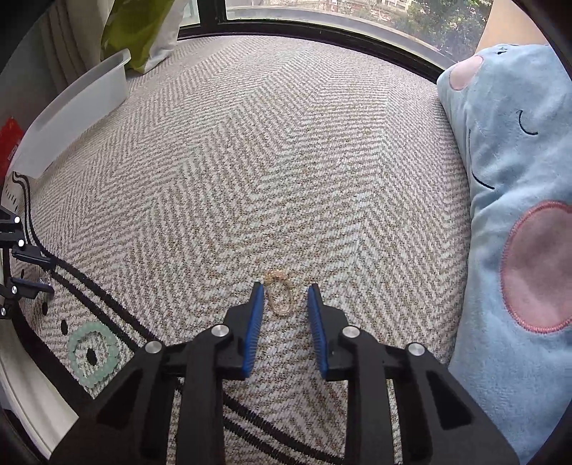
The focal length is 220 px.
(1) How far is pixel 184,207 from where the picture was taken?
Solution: 0.150m, roughly.
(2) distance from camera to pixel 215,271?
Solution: That's 0.132m.
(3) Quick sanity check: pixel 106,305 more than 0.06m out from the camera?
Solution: yep
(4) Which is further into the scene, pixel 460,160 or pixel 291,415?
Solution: Looks like pixel 460,160.
